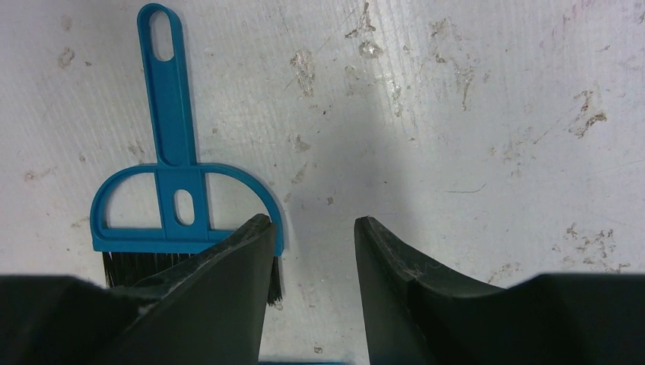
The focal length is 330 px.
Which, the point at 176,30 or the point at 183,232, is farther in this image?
the point at 183,232

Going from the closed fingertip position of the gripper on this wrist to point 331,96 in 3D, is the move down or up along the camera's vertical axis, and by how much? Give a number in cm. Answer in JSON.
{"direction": "up", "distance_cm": 5.9}

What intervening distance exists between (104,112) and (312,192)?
118 millimetres

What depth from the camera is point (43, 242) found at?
0.20 meters

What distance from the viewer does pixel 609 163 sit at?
6.15 inches

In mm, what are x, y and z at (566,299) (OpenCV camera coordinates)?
(23, 11, 31)

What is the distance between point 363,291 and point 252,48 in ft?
0.40

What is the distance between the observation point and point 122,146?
0.580 ft

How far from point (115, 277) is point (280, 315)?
0.10m

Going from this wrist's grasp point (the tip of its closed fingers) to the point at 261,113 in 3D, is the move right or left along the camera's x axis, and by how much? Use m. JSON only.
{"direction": "left", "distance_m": 0.026}

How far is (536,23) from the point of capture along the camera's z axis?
14.4cm

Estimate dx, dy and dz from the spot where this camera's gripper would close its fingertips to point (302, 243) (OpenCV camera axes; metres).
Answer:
(-0.007, 0.016, 0.032)

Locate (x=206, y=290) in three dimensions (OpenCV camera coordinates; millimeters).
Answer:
(-23, 22, 67)

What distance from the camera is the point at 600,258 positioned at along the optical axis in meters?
0.17

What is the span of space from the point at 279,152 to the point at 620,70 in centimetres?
16.1

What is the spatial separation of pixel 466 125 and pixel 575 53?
5.5 cm

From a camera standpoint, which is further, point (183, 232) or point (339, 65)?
point (183, 232)

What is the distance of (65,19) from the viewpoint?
6.40 inches

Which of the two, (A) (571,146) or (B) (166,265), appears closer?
(A) (571,146)

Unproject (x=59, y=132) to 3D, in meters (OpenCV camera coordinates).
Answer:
(-0.142, -0.027, 0.178)

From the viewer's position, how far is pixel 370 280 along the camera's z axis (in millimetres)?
115

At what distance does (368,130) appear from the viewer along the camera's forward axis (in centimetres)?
16.3

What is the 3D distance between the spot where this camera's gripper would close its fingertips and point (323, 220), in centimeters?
2.8

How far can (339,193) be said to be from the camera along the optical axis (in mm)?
172

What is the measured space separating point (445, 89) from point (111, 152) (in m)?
0.18
